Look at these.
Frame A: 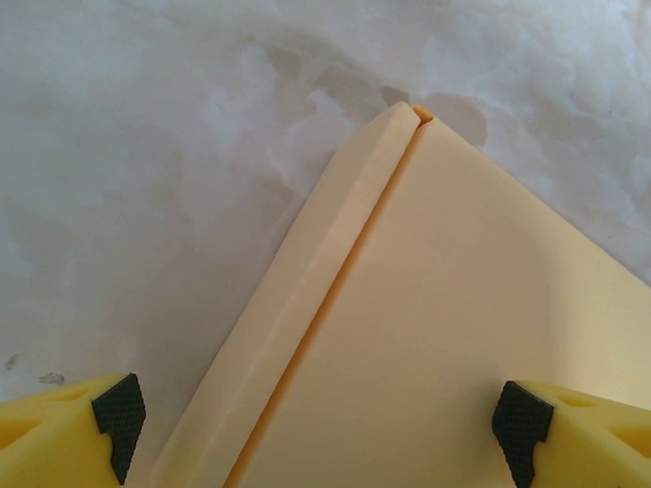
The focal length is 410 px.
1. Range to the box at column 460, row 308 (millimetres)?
90
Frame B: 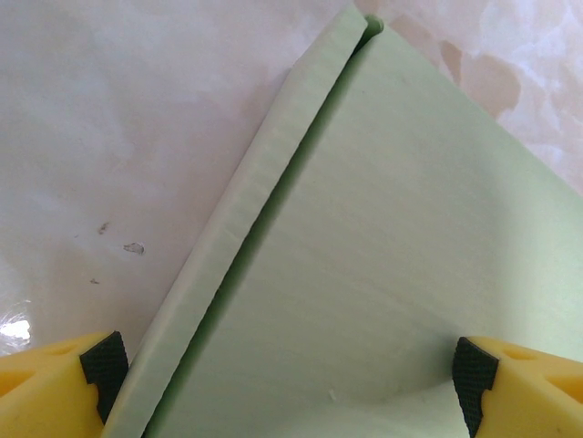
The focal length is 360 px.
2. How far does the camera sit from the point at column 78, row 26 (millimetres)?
89
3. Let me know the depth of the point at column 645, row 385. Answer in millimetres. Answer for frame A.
113
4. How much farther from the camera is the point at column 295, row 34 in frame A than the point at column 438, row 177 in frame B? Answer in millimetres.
36
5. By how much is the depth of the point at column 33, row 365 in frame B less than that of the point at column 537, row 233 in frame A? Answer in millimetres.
26
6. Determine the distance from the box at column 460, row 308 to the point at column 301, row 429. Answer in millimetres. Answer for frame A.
42
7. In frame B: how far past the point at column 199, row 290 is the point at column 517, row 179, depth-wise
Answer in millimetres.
20
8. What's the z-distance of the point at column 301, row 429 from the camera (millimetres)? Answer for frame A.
78
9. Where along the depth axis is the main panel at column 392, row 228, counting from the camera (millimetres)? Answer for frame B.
79
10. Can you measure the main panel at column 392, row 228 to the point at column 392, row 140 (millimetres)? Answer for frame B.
19
